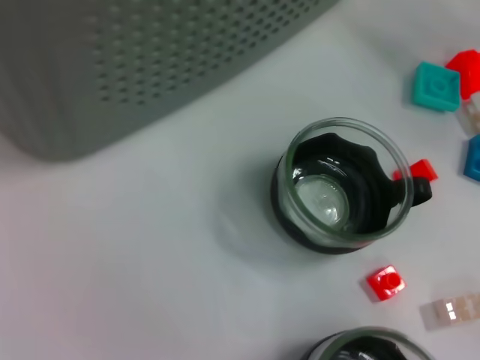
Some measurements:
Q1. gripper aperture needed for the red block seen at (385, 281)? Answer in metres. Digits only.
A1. 0.017

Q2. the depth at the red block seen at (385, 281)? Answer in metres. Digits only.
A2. 0.279

